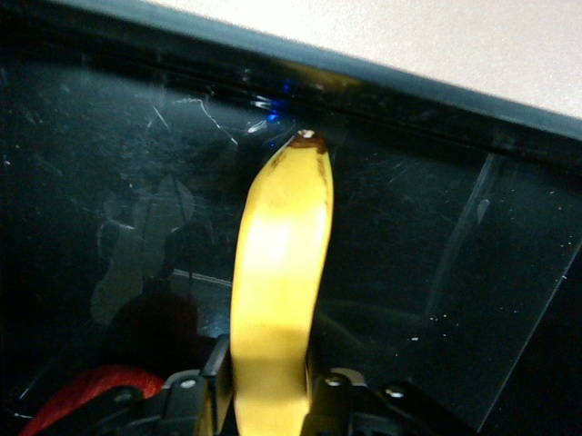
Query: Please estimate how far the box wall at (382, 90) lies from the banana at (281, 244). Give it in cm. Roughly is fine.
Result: 8 cm
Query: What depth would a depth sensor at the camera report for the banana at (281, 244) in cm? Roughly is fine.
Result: 13 cm
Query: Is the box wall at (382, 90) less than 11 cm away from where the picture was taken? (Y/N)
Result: N
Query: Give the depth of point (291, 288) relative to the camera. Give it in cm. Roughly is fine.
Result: 14 cm
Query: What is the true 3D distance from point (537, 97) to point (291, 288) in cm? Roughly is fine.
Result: 15 cm
